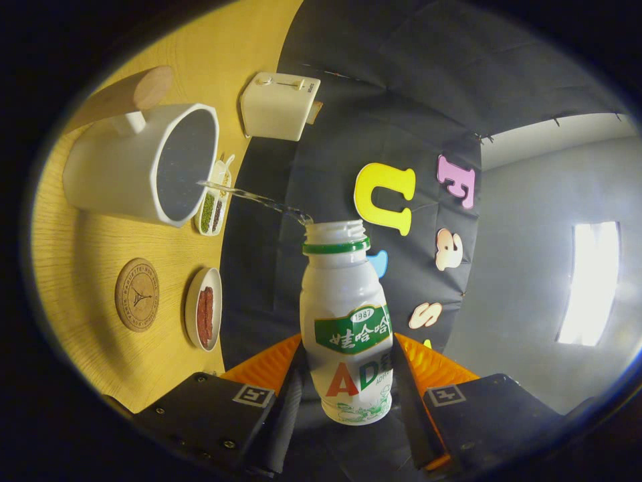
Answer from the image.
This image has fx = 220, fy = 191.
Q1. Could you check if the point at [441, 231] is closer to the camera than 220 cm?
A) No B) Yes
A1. B

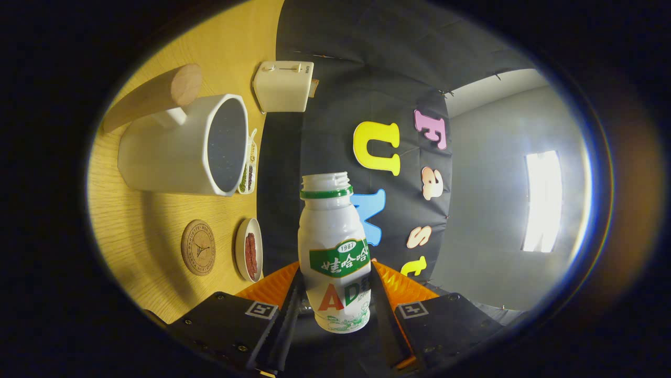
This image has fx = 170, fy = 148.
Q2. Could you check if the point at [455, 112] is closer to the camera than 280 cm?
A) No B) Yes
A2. B

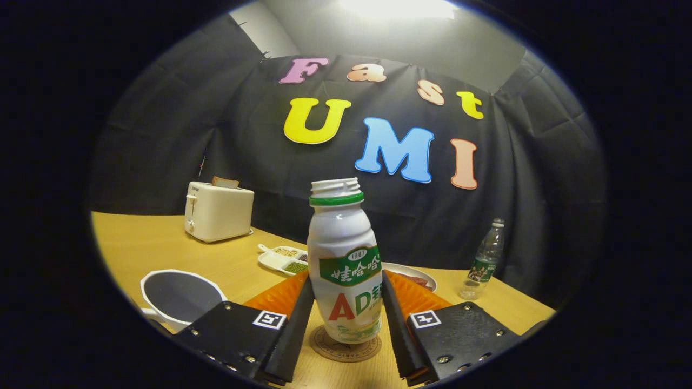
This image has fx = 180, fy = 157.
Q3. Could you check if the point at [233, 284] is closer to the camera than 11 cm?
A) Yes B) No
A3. B

